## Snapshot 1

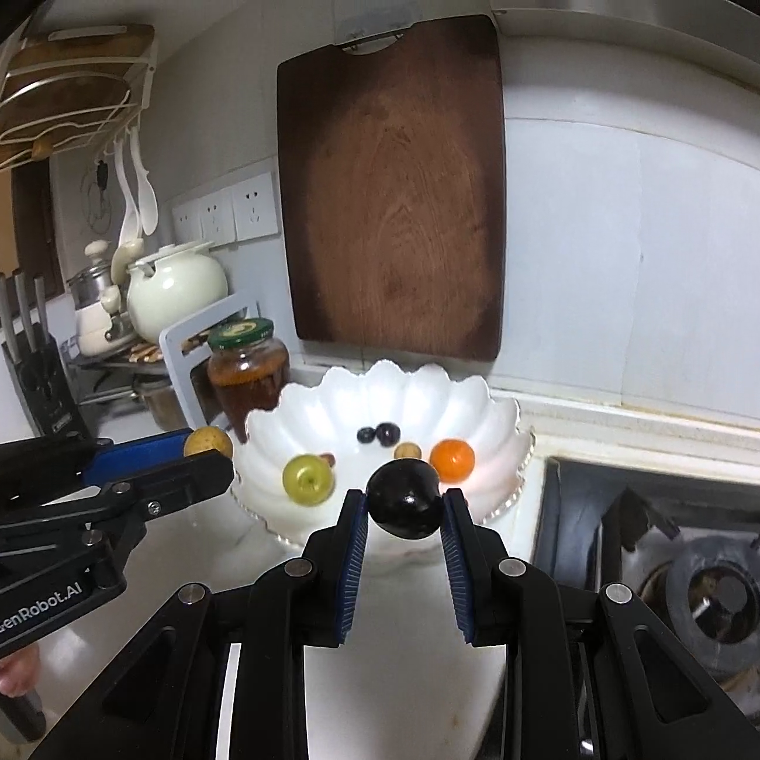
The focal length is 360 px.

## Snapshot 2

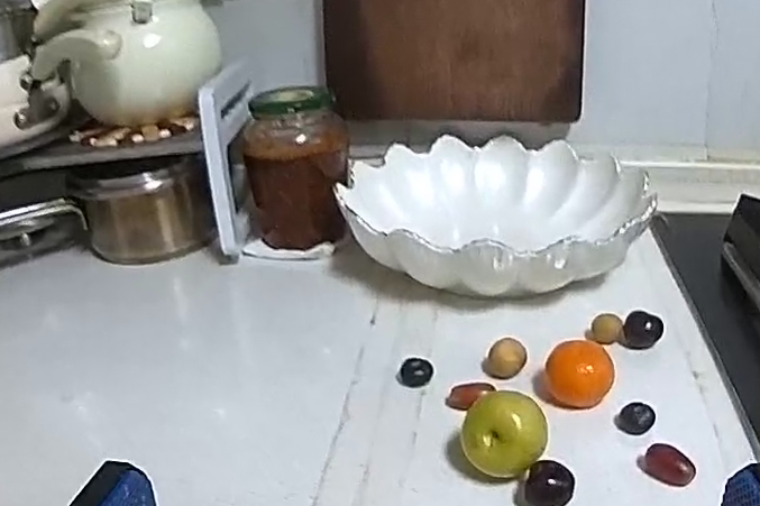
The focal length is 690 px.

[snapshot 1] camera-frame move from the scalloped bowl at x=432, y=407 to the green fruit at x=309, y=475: 12.0 centimeters to the left, 6.0 centimeters down and 11.5 centimeters back
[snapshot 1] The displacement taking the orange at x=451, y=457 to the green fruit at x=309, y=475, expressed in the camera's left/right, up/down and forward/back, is 13.1 centimeters to the left, 1.4 centimeters down and 2.1 centimeters back.
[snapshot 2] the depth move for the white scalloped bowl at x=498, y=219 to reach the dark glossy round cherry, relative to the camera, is closer
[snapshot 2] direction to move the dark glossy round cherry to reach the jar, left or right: left
